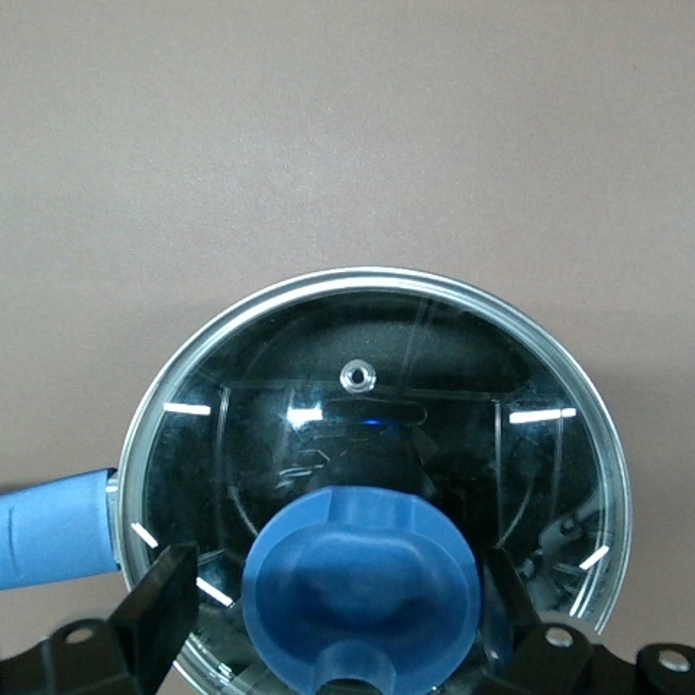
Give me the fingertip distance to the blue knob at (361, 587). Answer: It's 2.6 cm.
